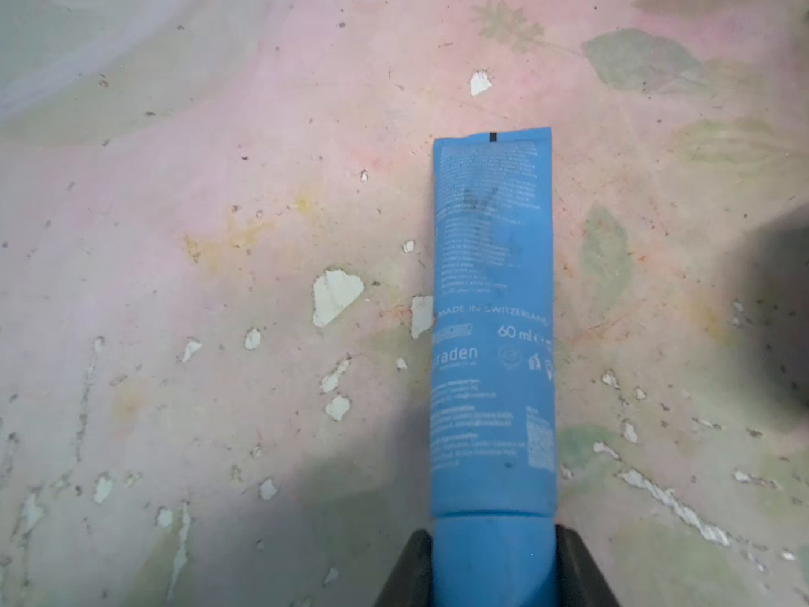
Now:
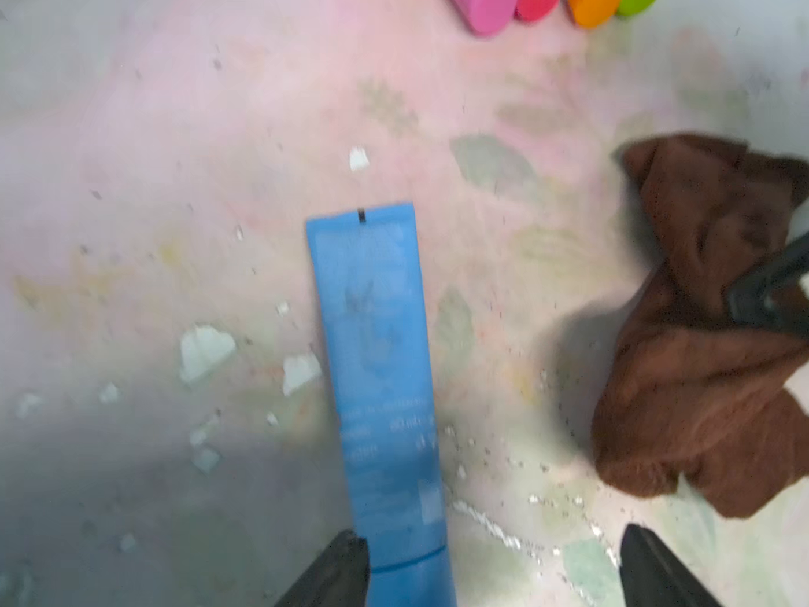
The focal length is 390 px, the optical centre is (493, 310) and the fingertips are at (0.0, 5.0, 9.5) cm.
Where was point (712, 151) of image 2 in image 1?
out of view
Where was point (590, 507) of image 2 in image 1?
out of view
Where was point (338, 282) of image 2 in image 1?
[459, 184]
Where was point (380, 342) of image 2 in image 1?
[498, 248]
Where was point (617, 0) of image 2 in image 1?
out of view
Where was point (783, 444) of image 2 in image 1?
out of view
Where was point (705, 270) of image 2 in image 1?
out of view
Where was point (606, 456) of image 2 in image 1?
out of view
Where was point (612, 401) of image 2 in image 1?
out of view
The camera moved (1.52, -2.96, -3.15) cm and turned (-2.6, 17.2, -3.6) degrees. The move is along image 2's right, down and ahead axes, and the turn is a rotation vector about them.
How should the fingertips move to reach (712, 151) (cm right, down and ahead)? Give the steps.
Match in image 1: out of view, so can't triangulate
Depth ≈ 19.7 cm
Right of the camera ≈ 11.1 cm
Down from the camera ≈ -7.6 cm
From the fingertips = (right, down, depth) - fingertips = (11.1, -7.6, 19.7) - (0.0, 5.0, 9.5) = (11.1, -12.6, 10.2) cm
Is that point where the fingertips would close? no
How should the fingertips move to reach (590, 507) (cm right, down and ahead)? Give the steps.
Match in image 1: out of view, so can't triangulate
Depth ≈ 16.0 cm
Right of the camera ≈ 4.0 cm
Down from the camera ≈ 7.5 cm
From the fingertips = (right, down, depth) - fingertips = (4.0, 7.5, 16.0) - (0.0, 5.0, 9.5) = (4.0, 2.5, 6.5) cm
Is that point where the fingertips would close? no
